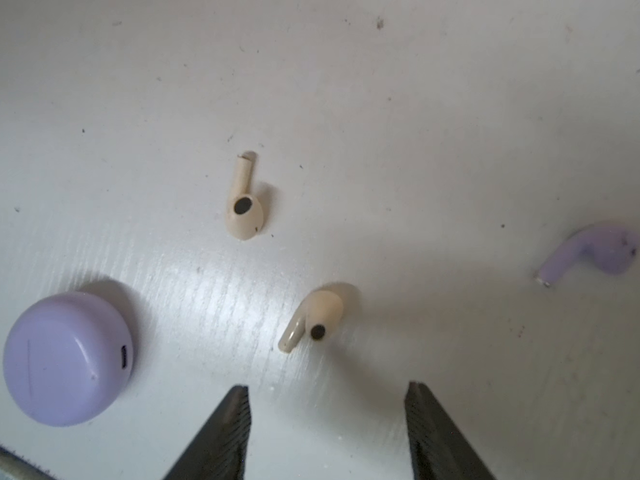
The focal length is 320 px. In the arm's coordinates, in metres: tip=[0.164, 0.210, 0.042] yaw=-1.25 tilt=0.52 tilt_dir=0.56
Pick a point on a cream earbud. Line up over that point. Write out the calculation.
Cream earbud: pixel (318, 316)
Where the gripper would land: (336, 357)
Gap right in the picture ≈ -0.006 m
Gap up in the picture ≈ 0.018 m
Picture right, in the arm's axes = (cos(yaw), sin(yaw)) = (cos(-1.25), sin(-1.25)) = (0.315, -0.949)
Picture up, in the arm's axes = (-sin(yaw), cos(yaw)) = (0.949, 0.315)
Move = gap right * picture right + gap up * picture up = -0.006 * (0.315, -0.949) + 0.018 * (0.949, 0.315) = (0.015, 0.011) m
Goal = tip + move = (0.164, 0.210) + (0.015, 0.011) = (0.179, 0.221) m
Length of the move = sqrt(0.015^2 + 0.011^2) = 0.019 m
Lined up before the move (within 0.02 m)? 0.019 < 0.02, so yes
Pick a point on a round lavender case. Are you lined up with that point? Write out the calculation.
Round lavender case: pixel (67, 364)
Where the gripper would land: (336, 357)
Gap right in the picture ≈ -0.100 m
Gap up in the picture ≈ 0.001 m
Picture right, in the arm's axes = (cos(yaw), sin(yaw)) = (cos(-1.25), sin(-1.25)) = (0.315, -0.949)
Picture up, in the arm's axes = (-sin(yaw), cos(yaw)) = (0.949, 0.315)
Move = gap right * picture right + gap up * picture up = -0.100 * (0.315, -0.949) + 0.001 * (0.949, 0.315) = (-0.031, 0.095) m
Goal = tip + move = (0.164, 0.210) + (-0.031, 0.095) = (0.133, 0.305) m
Length of the move = sqrt((-0.031)^2 + 0.095^2) = 0.100 m
Lined up (within 0.02 m)? 0.100 >= 0.02, so no
